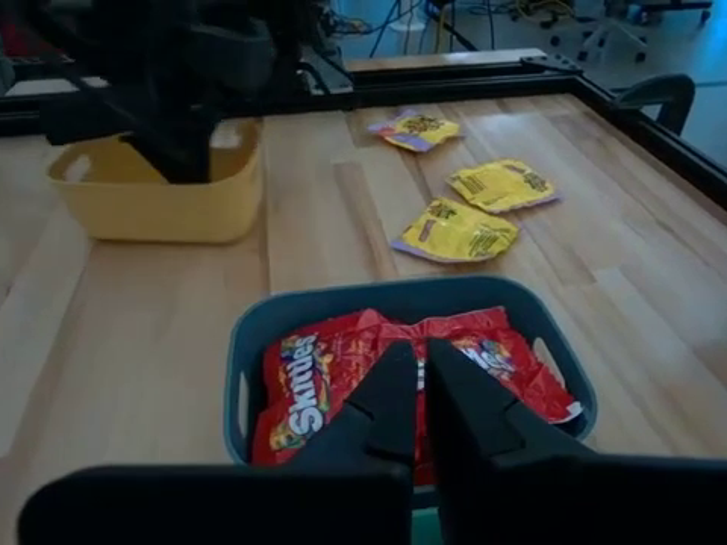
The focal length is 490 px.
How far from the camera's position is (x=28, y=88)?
24.08 inches

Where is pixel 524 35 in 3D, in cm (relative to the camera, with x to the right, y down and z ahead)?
(116.3, -171.1, 357.2)

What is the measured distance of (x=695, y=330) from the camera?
31.5cm

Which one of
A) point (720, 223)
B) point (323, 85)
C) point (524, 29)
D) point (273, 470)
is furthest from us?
point (524, 29)

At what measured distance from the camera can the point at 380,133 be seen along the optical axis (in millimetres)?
526

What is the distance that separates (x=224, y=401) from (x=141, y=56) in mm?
246

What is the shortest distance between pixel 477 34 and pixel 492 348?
380.8cm

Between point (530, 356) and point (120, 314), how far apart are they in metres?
0.260

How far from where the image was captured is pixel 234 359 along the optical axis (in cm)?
22.4

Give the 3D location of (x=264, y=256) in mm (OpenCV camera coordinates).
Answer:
(-76, -12, 375)

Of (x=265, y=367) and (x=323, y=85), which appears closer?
(x=265, y=367)

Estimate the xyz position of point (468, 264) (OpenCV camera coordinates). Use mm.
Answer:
(78, -6, 366)

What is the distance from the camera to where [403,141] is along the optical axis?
0.508 meters

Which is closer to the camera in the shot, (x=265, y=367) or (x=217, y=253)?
(x=265, y=367)

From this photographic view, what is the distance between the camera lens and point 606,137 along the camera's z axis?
530mm

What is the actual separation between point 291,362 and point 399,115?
41.3cm

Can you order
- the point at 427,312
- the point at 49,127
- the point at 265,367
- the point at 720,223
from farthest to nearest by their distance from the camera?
1. the point at 720,223
2. the point at 49,127
3. the point at 427,312
4. the point at 265,367

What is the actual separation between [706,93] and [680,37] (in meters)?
1.171

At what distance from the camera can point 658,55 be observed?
3.420m

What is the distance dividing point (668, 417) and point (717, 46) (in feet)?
14.528

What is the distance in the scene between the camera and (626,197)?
17.18 inches

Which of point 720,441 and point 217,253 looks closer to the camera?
point 720,441

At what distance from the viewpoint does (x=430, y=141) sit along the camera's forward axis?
506 mm
